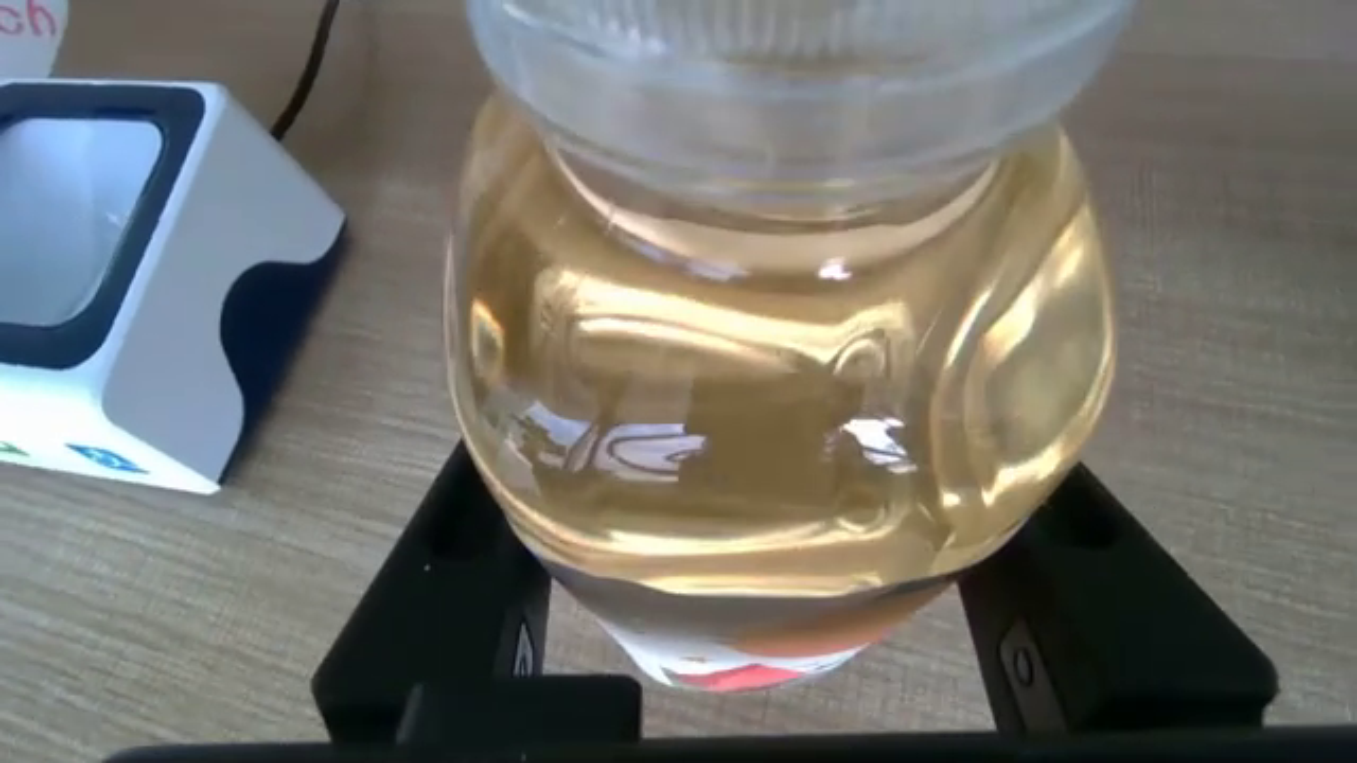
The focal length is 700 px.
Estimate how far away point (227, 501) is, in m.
0.216
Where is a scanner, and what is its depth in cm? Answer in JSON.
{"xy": [128, 297], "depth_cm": 18.1}
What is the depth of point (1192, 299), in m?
0.210
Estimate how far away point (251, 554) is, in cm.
20.8
